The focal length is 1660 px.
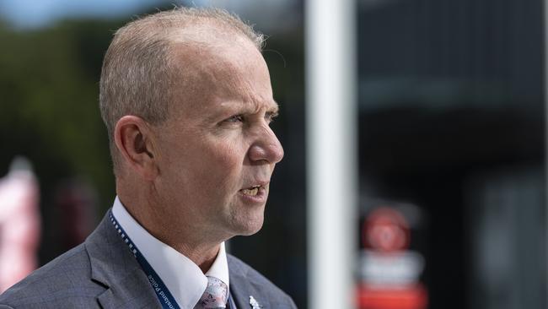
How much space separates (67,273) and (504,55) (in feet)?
28.7

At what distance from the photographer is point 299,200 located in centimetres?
1004

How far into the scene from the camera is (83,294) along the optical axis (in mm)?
2529

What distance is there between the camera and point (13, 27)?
845 cm

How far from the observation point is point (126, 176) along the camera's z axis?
2.79 meters

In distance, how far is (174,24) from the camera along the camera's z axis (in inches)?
108

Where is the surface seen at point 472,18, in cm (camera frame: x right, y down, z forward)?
(132, -90, 1102)

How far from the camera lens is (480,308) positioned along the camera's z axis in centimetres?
1114

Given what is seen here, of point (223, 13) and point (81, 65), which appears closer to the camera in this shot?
point (223, 13)

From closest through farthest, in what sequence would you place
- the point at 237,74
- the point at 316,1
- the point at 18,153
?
1. the point at 237,74
2. the point at 18,153
3. the point at 316,1

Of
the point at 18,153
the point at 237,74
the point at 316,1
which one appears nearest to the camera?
the point at 237,74

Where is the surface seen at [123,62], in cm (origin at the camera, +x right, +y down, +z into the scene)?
(-24, -15, 268)

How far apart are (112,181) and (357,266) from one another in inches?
88.3

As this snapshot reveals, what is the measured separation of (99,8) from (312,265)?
2292mm

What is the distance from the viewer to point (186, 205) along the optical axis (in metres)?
2.71

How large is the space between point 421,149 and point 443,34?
790 millimetres

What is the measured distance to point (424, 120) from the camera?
10678 millimetres

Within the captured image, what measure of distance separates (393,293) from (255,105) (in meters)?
7.91

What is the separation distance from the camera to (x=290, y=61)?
989cm

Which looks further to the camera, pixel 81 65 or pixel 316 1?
pixel 316 1

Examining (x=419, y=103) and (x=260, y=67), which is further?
(x=419, y=103)

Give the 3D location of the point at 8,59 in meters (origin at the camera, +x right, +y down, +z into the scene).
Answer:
(-1.35, -0.48, 8.45)

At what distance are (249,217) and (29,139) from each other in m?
5.91
